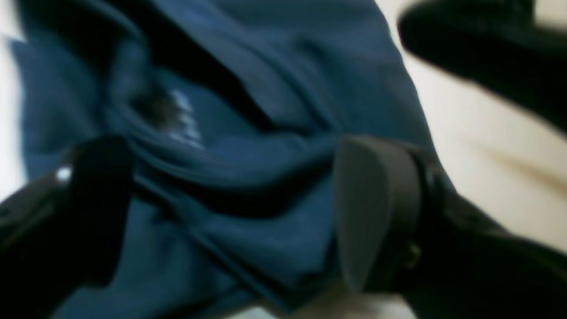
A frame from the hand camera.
The camera depth at the spot at pixel (484, 154) is 0.31 metres.
The spot at pixel (70, 133) appears at a camera distance of 0.18 metres.
The vector from the spot at pixel (489, 114) to the spot at pixel (70, 133) has a length of 0.31 metres.
Seen from the camera, the spot at pixel (332, 300) lies at a depth of 0.22 metres.
